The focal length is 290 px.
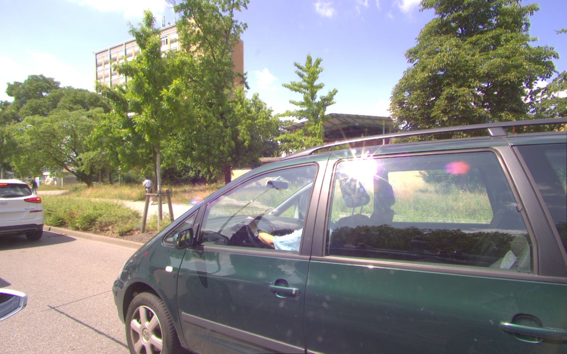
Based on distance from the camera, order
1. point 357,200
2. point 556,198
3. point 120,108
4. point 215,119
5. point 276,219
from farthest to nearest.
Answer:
1. point 215,119
2. point 120,108
3. point 276,219
4. point 357,200
5. point 556,198

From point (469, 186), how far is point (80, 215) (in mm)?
10482

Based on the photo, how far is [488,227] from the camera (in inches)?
99.4

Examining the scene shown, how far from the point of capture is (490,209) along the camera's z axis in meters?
1.37

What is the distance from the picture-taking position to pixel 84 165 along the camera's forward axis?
25856 millimetres

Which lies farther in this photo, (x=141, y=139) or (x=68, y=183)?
(x=68, y=183)

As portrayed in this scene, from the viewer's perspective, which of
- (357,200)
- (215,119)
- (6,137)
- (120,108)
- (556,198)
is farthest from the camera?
(6,137)

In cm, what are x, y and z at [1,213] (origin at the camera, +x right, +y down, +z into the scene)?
(-676, 71, 696)

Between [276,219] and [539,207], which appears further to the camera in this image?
[276,219]

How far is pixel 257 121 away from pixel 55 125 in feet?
71.5

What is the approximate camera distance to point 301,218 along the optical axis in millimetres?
3429

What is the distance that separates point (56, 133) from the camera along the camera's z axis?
26345 millimetres

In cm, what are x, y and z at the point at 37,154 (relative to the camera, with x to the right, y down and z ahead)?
(-2377, -259, 2804)

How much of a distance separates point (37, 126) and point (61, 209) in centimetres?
2225

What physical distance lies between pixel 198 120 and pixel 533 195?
8.47m

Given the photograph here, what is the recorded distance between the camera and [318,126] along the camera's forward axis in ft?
54.4

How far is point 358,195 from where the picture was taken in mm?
1606

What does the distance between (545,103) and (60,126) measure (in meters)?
38.7

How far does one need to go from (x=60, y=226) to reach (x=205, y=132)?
1082cm

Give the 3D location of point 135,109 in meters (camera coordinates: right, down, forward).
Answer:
(-3.63, -1.72, 7.10)

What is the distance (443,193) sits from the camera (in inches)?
52.4

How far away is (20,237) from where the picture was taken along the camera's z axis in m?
8.19

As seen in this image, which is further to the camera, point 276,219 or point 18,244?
point 18,244
